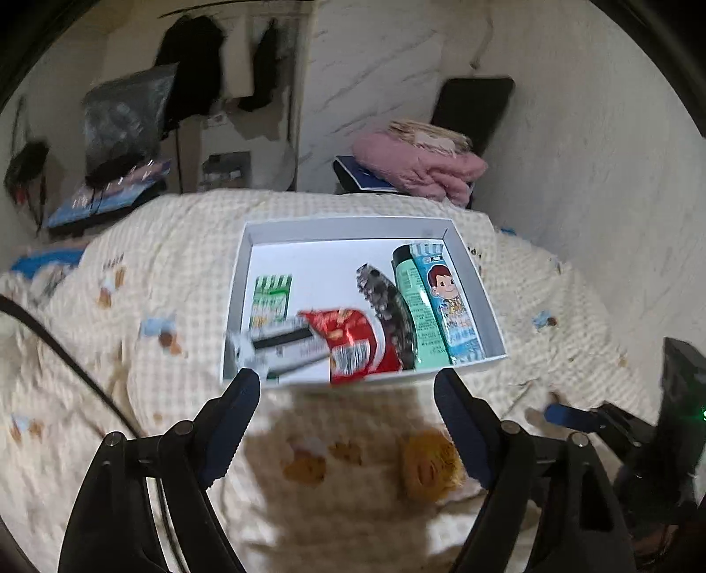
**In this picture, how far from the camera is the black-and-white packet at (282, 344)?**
It's about 22.6 cm away.

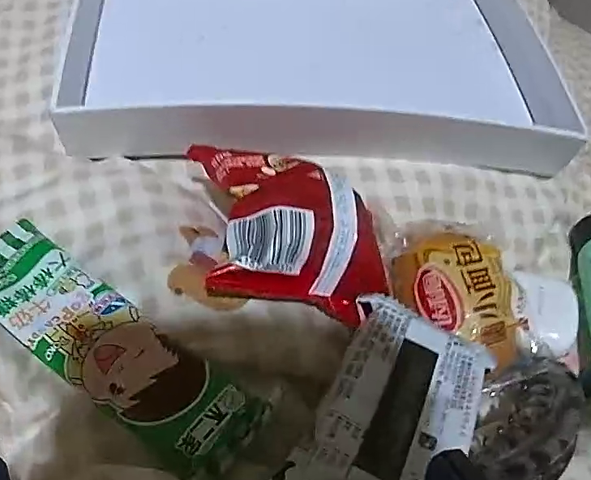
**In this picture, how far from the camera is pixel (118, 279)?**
It's about 16.1 cm away.

